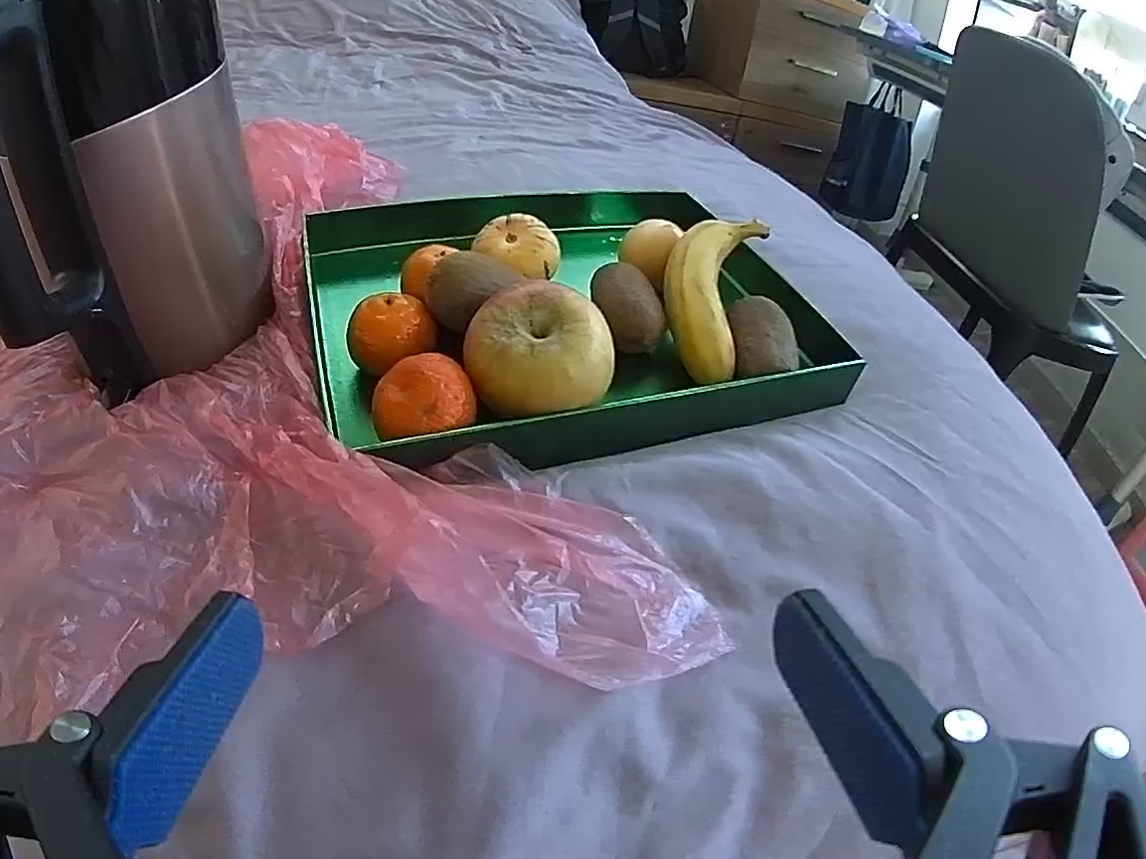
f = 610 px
[INFO] nearer the camera, the green tray or the large apple at (538, 348): The large apple
[INFO] distance from the large apple at (538, 348) to the green tray at (356, 250): 0.202 metres
[INFO] width of the large apple at (538, 348) in scene: 0.064 metres
